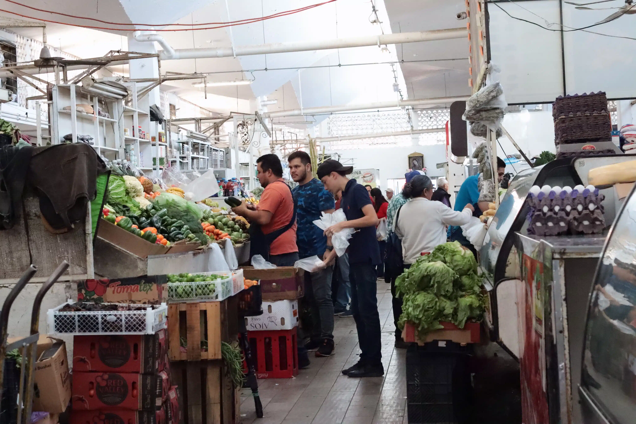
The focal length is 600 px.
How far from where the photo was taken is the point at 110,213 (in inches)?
181

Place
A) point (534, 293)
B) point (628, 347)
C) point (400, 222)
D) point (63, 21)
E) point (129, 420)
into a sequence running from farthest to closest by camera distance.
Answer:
point (63, 21), point (400, 222), point (129, 420), point (534, 293), point (628, 347)

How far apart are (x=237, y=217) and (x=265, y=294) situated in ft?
7.32

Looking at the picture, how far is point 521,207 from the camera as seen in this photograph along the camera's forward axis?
115 inches

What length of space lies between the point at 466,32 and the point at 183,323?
1023 centimetres

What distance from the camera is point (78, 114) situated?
9336 millimetres

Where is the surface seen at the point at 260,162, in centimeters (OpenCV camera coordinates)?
(-51, -45, 541)

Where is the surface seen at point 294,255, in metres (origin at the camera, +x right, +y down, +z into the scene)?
(-0.21, 0.39, 5.43)

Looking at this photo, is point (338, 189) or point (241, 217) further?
point (241, 217)

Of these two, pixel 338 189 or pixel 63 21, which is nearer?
pixel 338 189

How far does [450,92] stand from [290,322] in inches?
700

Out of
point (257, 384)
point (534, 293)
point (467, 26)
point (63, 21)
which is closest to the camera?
point (534, 293)

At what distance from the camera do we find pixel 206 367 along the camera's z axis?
12.0ft

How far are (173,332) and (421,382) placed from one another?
1499mm

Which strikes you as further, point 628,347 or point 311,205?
point 311,205

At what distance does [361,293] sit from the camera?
4.77 metres

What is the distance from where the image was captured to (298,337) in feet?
18.7

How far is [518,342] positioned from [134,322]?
181cm

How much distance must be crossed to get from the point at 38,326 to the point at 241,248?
3.47 m

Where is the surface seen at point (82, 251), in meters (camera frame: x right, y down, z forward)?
(-1.48, 0.25, 3.77)

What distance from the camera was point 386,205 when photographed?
944 cm

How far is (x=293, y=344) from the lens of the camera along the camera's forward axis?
5055 mm

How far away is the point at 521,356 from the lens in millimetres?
2350
